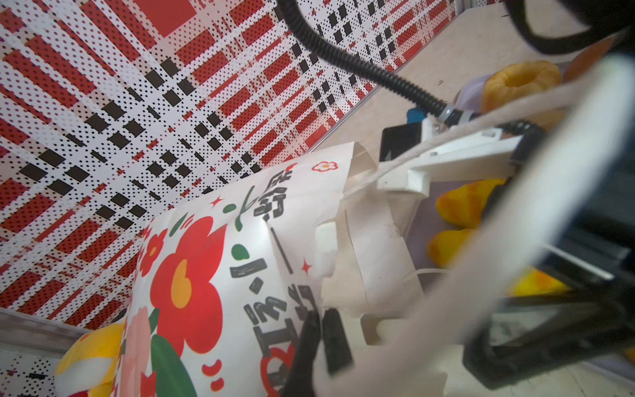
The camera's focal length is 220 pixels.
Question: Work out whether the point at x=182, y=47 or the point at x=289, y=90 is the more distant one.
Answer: The point at x=289, y=90.

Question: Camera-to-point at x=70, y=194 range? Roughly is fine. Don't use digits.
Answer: Thirty-seven centimetres.

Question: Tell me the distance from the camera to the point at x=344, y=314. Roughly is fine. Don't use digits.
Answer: Sixteen centimetres.

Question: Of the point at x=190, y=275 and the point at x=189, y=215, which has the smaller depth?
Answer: The point at x=190, y=275.

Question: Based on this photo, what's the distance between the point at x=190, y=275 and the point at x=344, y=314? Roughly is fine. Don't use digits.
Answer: Eleven centimetres.

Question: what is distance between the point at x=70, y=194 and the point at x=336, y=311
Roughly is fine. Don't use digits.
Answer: Fifty-one centimetres.

